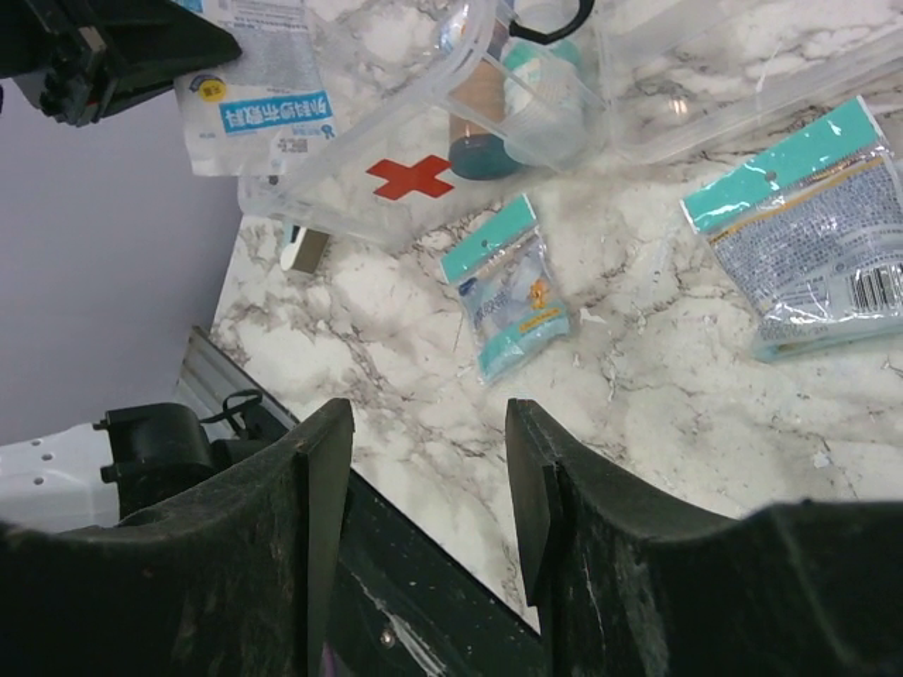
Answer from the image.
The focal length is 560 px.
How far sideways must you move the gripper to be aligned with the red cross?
Left 0.8 in.

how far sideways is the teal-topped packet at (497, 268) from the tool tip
Right 1.5 in.

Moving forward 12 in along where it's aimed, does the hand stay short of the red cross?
No.

